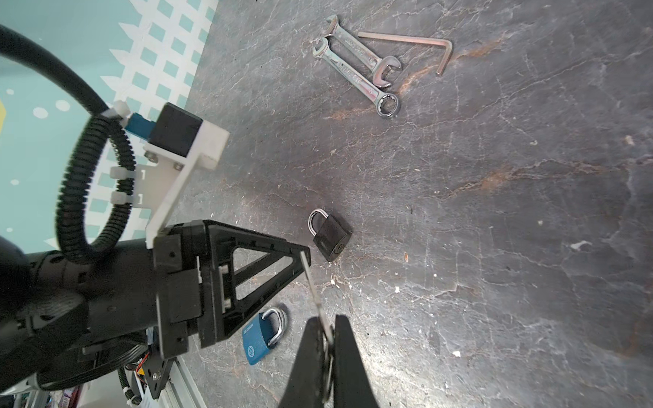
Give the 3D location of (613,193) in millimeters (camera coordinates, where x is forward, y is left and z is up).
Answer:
(135, -158, 5)

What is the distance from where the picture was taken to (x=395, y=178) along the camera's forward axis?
0.719ft

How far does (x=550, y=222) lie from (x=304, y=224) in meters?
0.207

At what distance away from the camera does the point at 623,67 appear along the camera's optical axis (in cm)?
14.0

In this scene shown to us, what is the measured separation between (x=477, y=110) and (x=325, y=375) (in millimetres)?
196

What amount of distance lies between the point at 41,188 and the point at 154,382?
1.524 feet

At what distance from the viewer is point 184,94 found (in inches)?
26.78

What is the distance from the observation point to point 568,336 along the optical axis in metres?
0.138

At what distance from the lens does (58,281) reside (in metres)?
0.143

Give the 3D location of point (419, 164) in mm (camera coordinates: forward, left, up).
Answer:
(207, -78, 31)

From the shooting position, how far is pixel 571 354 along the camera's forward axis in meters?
0.136

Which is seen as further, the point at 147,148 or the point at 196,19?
the point at 196,19

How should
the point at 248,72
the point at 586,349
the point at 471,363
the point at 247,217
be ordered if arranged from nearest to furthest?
1. the point at 586,349
2. the point at 471,363
3. the point at 247,217
4. the point at 248,72

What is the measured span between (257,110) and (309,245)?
23.3 cm

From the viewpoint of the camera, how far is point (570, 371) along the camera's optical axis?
0.135 m

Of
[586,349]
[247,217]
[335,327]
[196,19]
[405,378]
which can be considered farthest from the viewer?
[196,19]

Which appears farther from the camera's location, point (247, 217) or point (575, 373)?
point (247, 217)

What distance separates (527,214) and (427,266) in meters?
0.072

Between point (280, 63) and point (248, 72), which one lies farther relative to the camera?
point (248, 72)

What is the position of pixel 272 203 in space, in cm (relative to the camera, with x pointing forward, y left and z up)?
(32.1, 6.8, 0.2)

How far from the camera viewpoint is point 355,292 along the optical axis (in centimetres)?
22.4

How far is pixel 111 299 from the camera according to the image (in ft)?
0.488

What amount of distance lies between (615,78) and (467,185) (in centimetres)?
9.5
